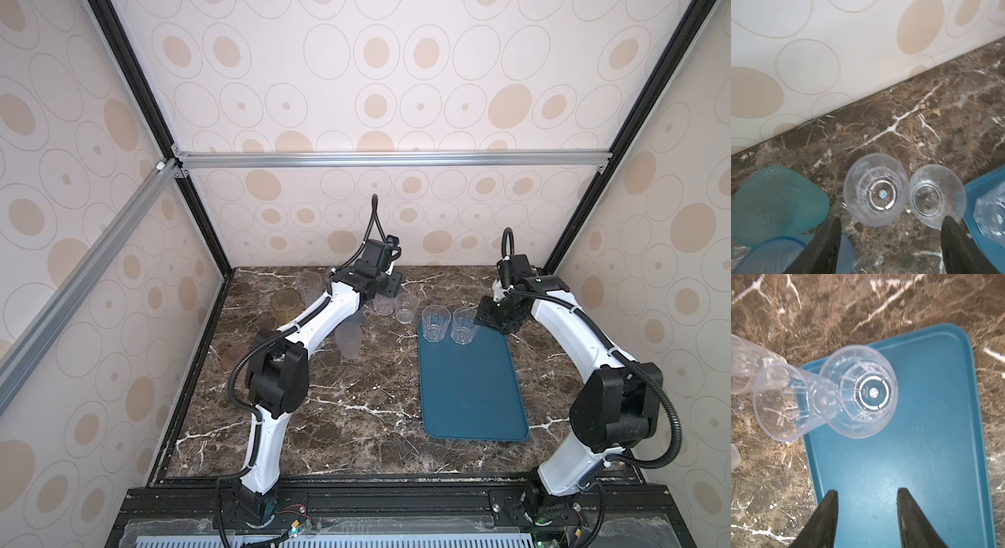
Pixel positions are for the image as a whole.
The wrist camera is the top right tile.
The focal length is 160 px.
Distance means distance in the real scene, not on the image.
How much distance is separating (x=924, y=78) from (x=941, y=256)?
33.2cm

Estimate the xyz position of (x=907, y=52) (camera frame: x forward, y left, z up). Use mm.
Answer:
(340, -87, 172)

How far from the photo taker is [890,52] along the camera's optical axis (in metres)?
0.328

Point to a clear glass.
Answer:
(876, 189)

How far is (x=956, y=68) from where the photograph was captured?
1.196 ft

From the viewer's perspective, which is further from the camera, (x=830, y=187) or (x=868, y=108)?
(x=868, y=108)

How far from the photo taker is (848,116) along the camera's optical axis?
364 millimetres

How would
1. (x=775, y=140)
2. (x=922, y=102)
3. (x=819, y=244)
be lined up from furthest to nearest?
(x=775, y=140)
(x=922, y=102)
(x=819, y=244)

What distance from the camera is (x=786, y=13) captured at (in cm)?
22.8

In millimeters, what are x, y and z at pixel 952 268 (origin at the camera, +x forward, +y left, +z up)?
(78, -43, -63)

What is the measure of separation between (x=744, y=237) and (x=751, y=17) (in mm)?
243

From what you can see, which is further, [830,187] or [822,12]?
[830,187]

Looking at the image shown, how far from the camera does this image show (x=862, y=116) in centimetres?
35.7

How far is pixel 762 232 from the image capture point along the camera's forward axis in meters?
0.190

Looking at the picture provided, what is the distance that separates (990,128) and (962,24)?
0.225 metres

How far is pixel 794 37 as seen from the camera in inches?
10.00

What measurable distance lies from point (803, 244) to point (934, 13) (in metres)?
0.385

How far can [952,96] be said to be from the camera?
336mm
